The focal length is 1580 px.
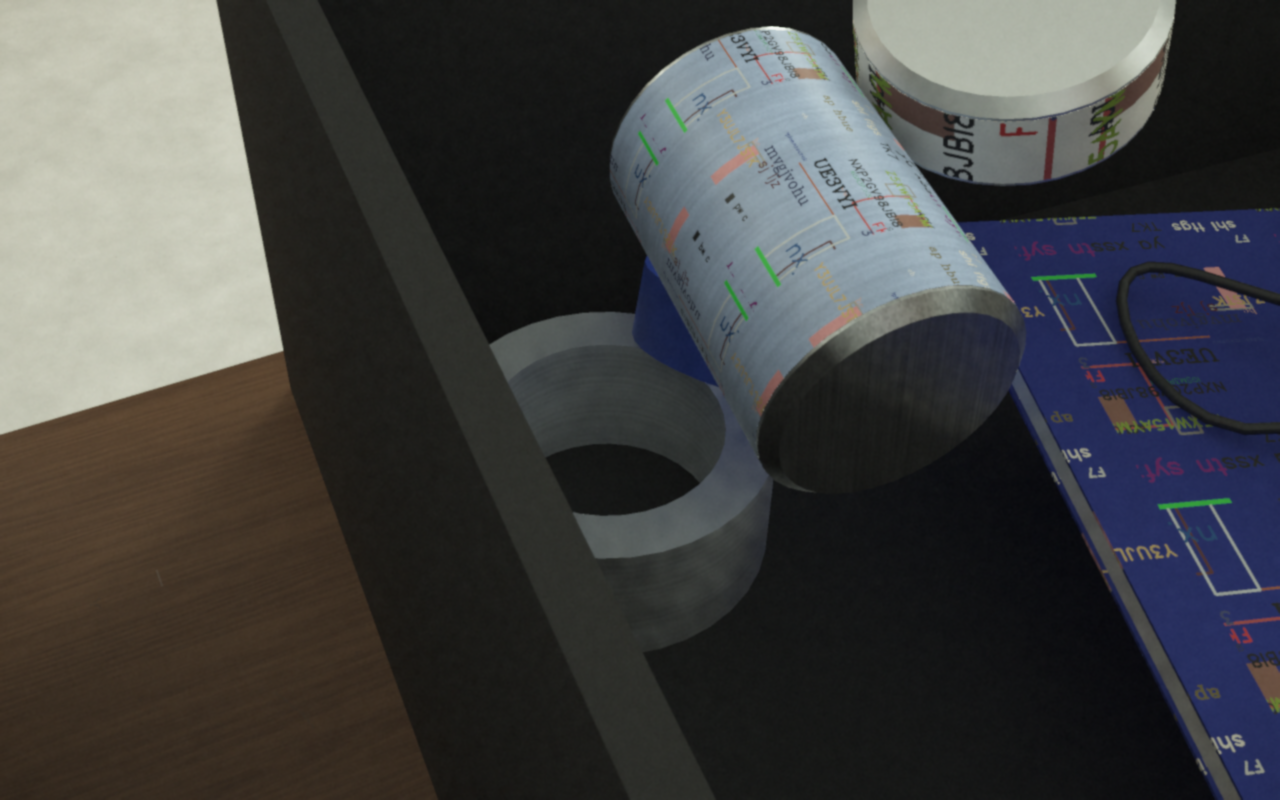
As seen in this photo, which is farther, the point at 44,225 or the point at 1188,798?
the point at 44,225

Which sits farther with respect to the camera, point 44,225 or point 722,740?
point 44,225

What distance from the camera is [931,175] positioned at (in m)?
0.626

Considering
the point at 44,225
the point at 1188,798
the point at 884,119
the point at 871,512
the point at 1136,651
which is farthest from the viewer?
the point at 44,225

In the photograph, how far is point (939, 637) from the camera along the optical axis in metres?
0.506

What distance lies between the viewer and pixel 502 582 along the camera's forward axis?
267 mm

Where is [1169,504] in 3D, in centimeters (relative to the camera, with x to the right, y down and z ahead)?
(14.7, 2.9, 43.8)

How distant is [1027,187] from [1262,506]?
24.2cm

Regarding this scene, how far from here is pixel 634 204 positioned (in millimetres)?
429

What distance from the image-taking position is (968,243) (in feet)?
1.285

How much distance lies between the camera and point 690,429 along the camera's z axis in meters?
0.541

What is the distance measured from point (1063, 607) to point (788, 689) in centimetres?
9.8

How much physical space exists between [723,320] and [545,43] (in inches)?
6.45

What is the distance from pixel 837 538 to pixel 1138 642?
5.41 inches

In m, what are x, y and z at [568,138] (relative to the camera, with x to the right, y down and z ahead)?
(-0.025, -0.090, 0.543)

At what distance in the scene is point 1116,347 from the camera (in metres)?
0.481

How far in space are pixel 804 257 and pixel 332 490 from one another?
218 millimetres

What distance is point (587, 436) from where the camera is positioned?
56.1cm

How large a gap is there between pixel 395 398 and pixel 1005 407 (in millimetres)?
311

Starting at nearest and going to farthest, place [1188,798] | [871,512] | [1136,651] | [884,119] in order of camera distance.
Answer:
1. [884,119]
2. [1188,798]
3. [1136,651]
4. [871,512]

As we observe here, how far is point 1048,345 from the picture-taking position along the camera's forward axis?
1.570 feet

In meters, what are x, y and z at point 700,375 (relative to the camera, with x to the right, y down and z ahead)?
(0.018, -0.007, 0.472)
